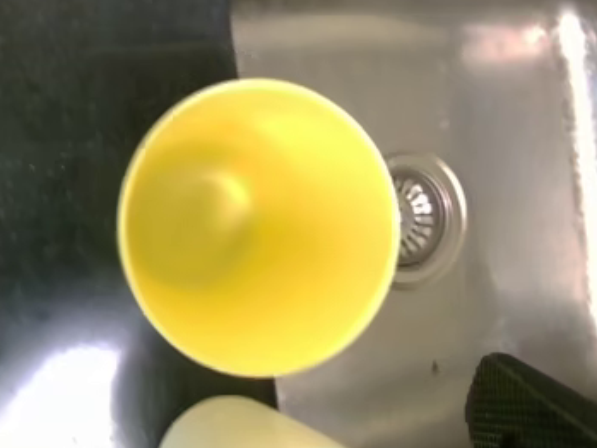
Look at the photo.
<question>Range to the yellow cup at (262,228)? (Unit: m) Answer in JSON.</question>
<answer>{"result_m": 0.218}</answer>
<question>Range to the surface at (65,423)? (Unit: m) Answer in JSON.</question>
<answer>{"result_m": 0.199}</answer>
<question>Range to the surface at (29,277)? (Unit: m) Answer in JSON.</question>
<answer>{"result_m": 0.192}</answer>
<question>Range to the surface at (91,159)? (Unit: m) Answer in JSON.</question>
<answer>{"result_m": 0.204}</answer>
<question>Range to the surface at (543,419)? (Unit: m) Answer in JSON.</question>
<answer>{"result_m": 0.085}</answer>
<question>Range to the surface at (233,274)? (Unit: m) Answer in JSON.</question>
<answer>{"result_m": 0.220}</answer>
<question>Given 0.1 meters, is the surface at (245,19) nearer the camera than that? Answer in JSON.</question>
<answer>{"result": false}</answer>
